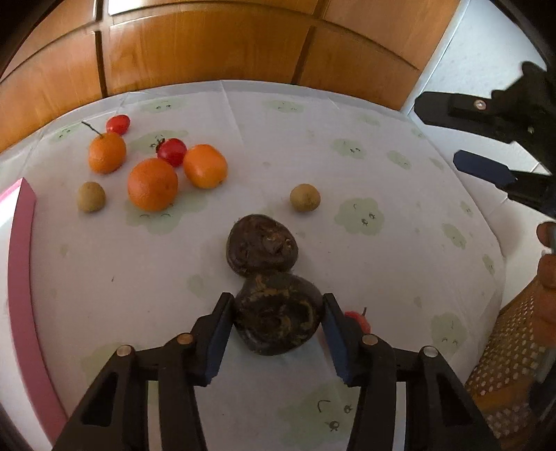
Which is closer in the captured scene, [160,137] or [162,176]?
[162,176]

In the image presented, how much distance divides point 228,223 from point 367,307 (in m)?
0.120

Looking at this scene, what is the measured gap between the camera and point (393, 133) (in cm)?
34.8

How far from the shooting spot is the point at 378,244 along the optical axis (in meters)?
0.179

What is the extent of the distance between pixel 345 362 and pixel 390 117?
55.4cm

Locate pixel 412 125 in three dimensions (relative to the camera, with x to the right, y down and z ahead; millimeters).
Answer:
(388, -334, 450)

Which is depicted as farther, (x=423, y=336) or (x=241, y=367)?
(x=423, y=336)

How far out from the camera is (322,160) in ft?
0.722

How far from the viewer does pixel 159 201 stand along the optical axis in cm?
13.0

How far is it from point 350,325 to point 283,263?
57mm

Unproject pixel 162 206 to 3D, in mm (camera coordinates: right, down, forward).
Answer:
(-81, -25, 136)

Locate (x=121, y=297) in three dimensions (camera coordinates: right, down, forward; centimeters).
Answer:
(-9.8, 3.6, 10.5)

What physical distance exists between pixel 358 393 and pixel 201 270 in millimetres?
134

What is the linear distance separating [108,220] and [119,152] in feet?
0.222

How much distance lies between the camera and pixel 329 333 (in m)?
0.088

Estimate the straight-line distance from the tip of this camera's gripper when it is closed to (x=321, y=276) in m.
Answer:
0.038

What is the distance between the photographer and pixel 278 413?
95 millimetres

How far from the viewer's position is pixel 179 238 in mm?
137

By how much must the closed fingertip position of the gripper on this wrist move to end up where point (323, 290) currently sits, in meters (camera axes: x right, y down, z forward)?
(0.033, -0.001, 0.013)

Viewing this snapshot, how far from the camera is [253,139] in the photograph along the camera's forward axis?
0.210 meters

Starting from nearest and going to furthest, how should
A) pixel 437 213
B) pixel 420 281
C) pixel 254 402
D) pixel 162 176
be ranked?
pixel 254 402, pixel 162 176, pixel 420 281, pixel 437 213

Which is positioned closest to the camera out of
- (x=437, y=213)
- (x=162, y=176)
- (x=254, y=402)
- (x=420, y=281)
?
(x=254, y=402)

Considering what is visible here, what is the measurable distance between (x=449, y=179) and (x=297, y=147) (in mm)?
378

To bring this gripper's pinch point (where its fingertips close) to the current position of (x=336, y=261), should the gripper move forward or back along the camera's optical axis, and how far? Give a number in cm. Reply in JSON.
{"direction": "forward", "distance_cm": 2.8}

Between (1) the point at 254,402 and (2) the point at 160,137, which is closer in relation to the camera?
(1) the point at 254,402

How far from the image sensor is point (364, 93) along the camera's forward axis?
41.4cm

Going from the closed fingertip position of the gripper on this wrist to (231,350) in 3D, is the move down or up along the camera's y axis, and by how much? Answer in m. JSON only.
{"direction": "down", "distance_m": 0.028}
